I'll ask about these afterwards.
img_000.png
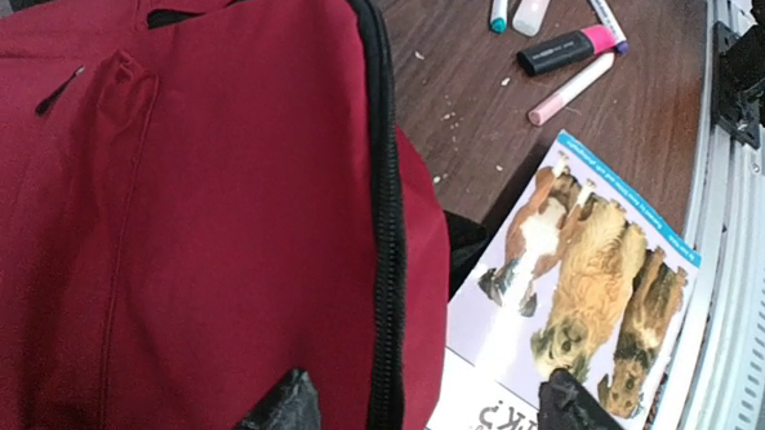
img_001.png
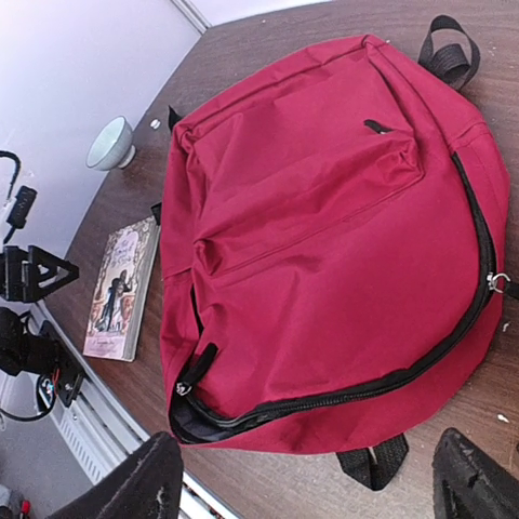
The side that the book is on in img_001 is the left.
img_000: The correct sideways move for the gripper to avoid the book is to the left.
